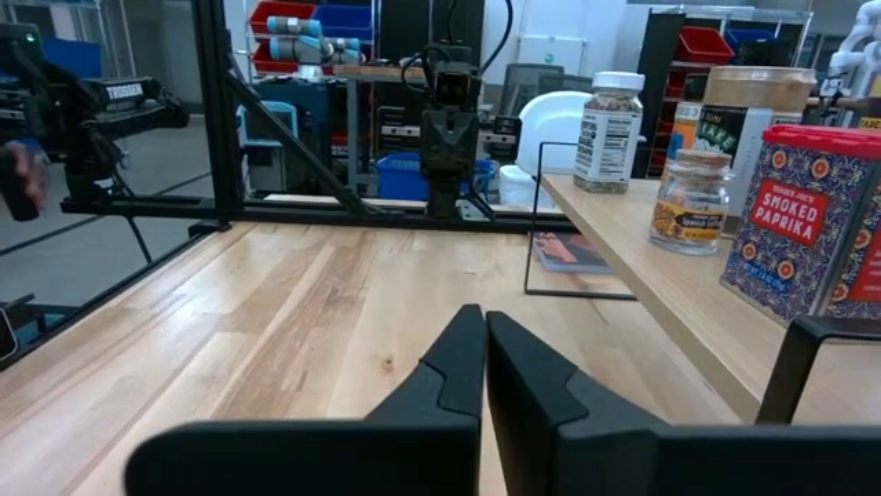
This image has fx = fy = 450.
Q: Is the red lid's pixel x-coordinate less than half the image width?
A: No
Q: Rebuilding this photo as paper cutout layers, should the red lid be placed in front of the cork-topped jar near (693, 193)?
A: Yes
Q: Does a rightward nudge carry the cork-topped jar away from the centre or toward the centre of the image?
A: Away from the centre
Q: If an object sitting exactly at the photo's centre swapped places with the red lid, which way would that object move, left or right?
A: Right
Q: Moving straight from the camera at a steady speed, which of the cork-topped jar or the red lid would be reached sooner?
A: The red lid
